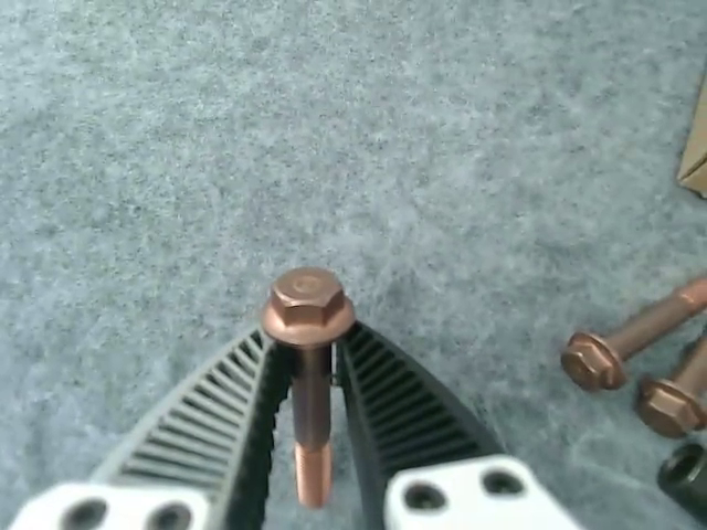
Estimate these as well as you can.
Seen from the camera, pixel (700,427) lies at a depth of 5.7 in.
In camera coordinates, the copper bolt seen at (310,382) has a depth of 4.6 in.
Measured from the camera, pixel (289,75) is 8.8 in away.
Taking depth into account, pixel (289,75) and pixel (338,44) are 1.1 in apart.
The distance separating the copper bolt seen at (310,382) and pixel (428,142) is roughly 4.9 in.
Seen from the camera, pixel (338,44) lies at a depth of 9.2 in.
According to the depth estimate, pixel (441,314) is 6.7 in from the camera.
